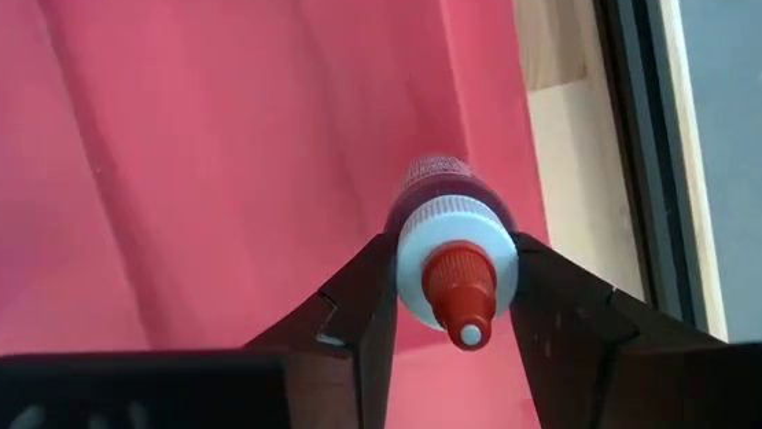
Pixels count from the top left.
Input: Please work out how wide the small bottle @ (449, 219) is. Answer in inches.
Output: 1.4 inches.
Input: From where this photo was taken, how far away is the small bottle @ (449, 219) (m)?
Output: 0.093 meters.
